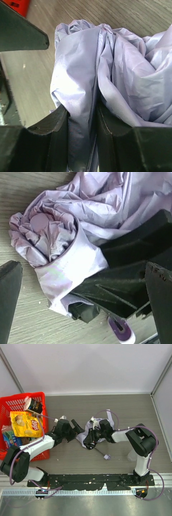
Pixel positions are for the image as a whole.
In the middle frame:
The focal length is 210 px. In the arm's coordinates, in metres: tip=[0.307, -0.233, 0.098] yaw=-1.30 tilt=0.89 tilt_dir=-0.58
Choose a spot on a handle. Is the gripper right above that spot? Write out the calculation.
Handle: at (121, 332)
Going straight down, the gripper lands at: (51, 250)
Offset right in the picture ≈ 0.133 m
Offset up in the picture ≈ -0.184 m
Picture right, in the arm's axes = (cos(yaw), sin(yaw)) = (cos(-1.30), sin(-1.30)) = (0.267, -0.964)
Picture up, in the arm's axes = (-sin(yaw), cos(yaw)) = (0.964, 0.267)
Move = offset right × picture right + offset up × picture up = 0.133 × (0.267, -0.964) + (-0.184) × (0.964, 0.267) = (-0.142, -0.177) m
Goal = tip + move = (0.307, -0.233) + (-0.142, -0.177) = (0.165, -0.410) m
Length of the move = √((-0.142)² + (-0.177)²) = 0.227 m
Lined up (within 0.02 m)? 0.227 ≥ 0.02, so no
